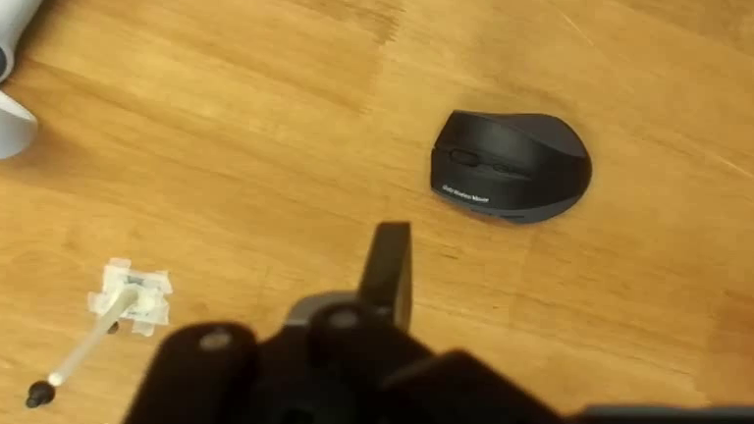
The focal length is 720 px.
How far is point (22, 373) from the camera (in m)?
0.452
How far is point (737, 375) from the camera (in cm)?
51.8
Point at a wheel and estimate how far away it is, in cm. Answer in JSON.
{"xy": [463, 157], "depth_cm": 43.6}
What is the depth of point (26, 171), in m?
0.434
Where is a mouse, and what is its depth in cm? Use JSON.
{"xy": [511, 168], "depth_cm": 43.4}
